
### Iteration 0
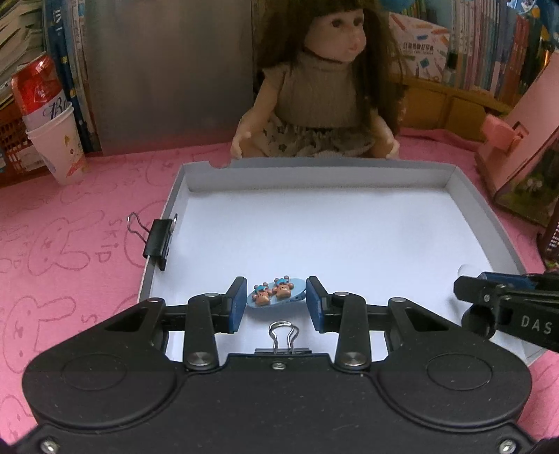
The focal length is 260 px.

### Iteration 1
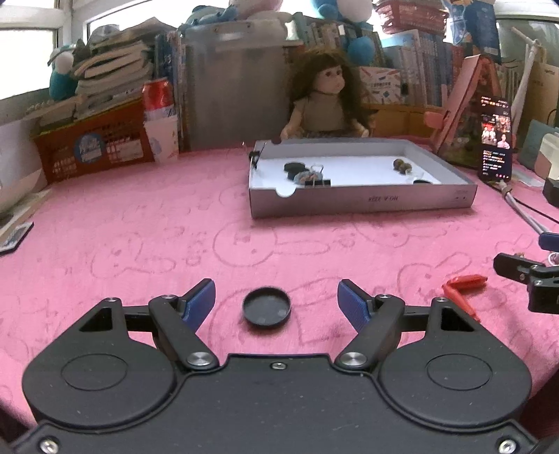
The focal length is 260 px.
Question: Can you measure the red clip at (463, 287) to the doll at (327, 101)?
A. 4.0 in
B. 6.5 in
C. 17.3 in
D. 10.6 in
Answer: C

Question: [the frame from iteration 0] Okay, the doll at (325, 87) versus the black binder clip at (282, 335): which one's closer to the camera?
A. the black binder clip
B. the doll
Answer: A

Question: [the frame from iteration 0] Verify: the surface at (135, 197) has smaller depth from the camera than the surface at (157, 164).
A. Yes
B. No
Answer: A

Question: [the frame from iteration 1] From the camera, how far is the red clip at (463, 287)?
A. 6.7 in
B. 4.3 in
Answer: A

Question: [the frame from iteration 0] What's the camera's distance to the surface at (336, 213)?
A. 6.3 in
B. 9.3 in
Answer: B

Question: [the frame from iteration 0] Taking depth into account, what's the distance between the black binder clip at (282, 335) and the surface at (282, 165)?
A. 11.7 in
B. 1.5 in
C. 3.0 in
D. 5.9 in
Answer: D

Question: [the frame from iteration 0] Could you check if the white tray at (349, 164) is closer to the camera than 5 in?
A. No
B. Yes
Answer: A

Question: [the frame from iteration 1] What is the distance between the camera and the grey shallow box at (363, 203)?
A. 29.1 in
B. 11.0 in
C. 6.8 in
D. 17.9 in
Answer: B

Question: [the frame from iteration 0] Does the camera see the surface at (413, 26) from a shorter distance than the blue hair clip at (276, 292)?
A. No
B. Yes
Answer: A

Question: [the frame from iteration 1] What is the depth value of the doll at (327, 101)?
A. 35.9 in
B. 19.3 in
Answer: B

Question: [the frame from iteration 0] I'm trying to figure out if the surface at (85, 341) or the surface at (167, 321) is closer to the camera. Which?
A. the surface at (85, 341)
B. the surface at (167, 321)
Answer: A

